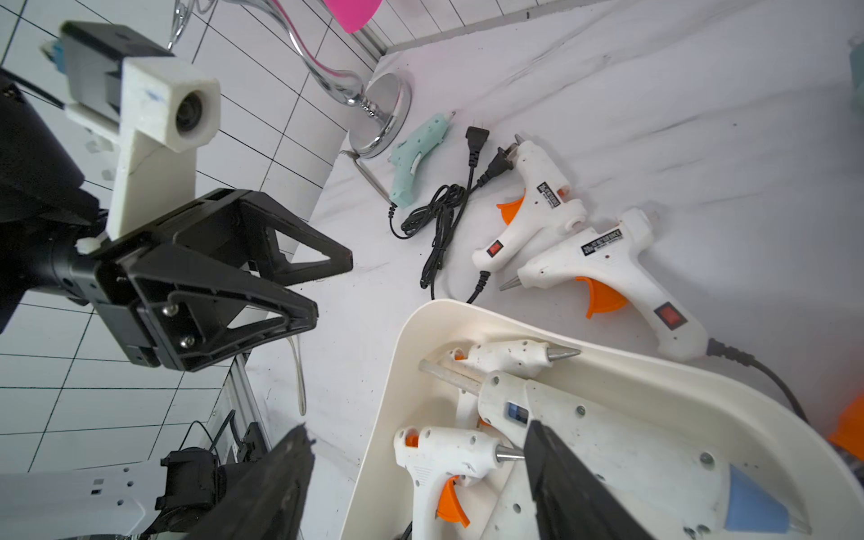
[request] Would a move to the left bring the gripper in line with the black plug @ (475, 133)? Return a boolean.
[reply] false
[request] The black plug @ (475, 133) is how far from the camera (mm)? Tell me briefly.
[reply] Maybe 385 mm.
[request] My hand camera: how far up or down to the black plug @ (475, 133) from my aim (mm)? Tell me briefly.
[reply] Jog 60 mm up.
